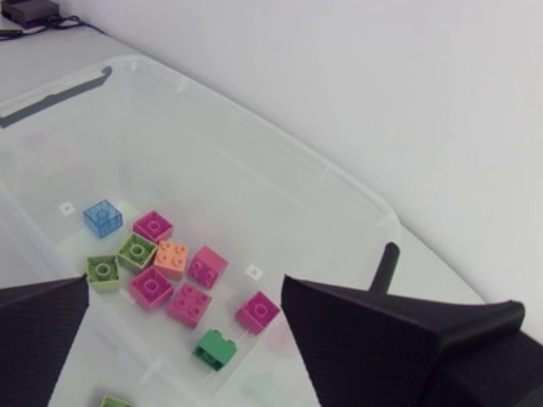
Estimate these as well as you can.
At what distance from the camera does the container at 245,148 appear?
Roughly 260 millimeters

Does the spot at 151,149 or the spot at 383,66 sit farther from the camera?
The spot at 383,66

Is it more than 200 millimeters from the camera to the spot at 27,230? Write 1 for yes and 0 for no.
0

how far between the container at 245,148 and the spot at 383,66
Roughly 303 millimeters

